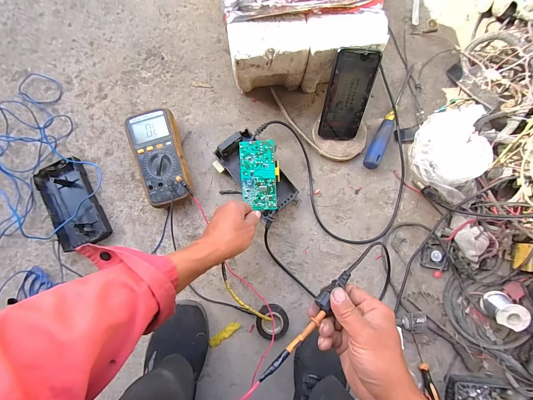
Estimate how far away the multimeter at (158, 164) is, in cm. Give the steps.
Edge pixels: (146, 111), (176, 201)
Real size ≈ 18.5 cm
Apparent size = √((176 - 146)² + (201 - 111)²) = 95 px
Focal length ≈ 270 px
Distance = focal length × real size / apparent size = 270 × 18.5 / 95 = 52.6 cm
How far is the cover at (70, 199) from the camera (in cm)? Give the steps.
Edge pixels: (59, 160), (94, 243)
Real size ≈ 17.5 cm
Apparent size = √((94 - 59)² + (243 - 160)²) = 90 px
Distance = focal length × real size / apparent size = 270 × 17.5 / 90 = 52.5 cm
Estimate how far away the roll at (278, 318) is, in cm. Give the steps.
Edge pixels: (270, 303), (270, 340)
Real size ≈ 7.1 cm
Apparent size = 340 - 303 = 37 px
Distance = focal length × real size / apparent size = 270 × 7.1 / 37 = 51.8 cm
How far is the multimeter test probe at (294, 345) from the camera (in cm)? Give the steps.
Edge pixels: (324, 311), (260, 382)
Real size ≈ 11.3 cm
Apparent size = √((324 - 260)² + (382 - 311)²) = 96 px
Distance = focal length × real size / apparent size = 270 × 11.3 / 96 = 31.8 cm
